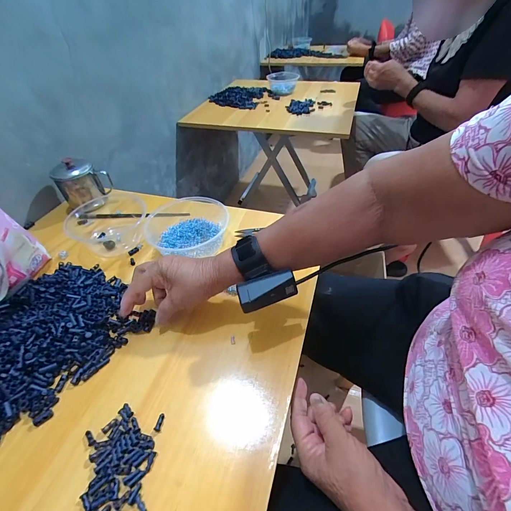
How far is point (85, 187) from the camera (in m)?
0.55
